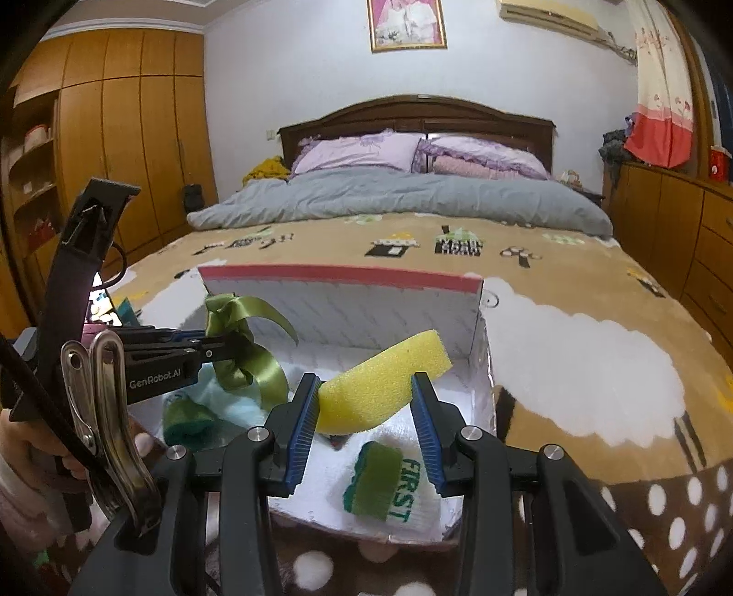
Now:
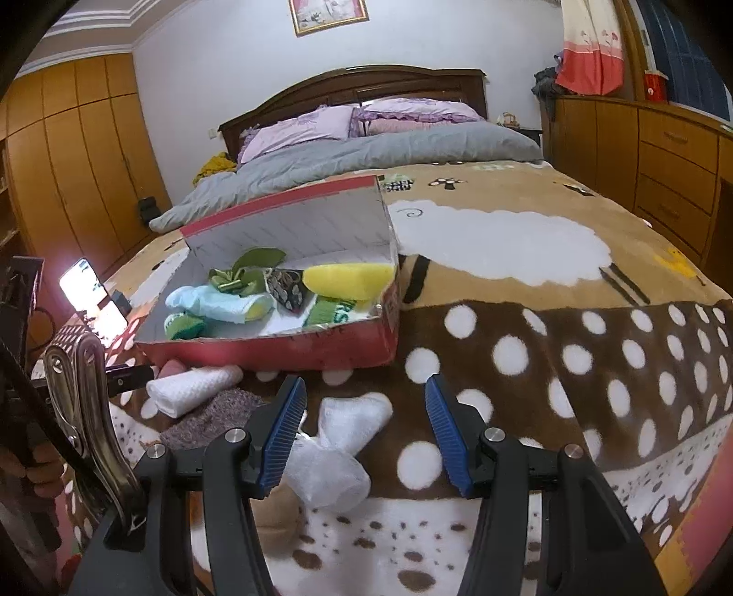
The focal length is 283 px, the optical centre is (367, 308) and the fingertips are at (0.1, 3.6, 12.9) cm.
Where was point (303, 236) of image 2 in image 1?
[357, 323]
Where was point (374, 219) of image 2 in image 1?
[457, 327]
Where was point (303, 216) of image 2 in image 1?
[363, 300]
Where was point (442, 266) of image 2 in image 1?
[527, 411]
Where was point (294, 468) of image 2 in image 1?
out of view
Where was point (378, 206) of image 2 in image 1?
[471, 317]
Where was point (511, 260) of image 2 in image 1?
[594, 401]
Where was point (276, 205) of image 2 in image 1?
[328, 279]
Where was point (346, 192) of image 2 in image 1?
[433, 290]
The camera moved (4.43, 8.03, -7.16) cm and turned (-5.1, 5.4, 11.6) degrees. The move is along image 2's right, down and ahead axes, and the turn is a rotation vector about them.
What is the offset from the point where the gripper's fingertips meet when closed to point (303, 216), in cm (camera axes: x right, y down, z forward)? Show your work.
In image 1: (363, 300)
Lens distortion: too large to triangulate
Depth by eye ≈ 29.7 cm
Right of the camera ≈ -7.1 cm
Down from the camera ≈ -10.2 cm
Offset = (right, down, depth) − fingertips = (-7.1, -10.2, 29.7) − (0.1, 3.6, 12.9) = (-7.2, -13.8, 16.8) cm
Between the fingers? no
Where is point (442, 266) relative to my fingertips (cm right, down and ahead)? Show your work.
In image 1: (527, 411)
Lens distortion: too large to triangulate
Depth by eye ≈ 27.3 cm
Right of the camera ≈ 7.5 cm
Down from the camera ≈ -4.2 cm
Offset = (right, down, depth) − fingertips = (7.5, -4.2, 27.3) − (0.1, 3.6, 12.9) = (7.4, -7.8, 14.4) cm
Between the fingers? no
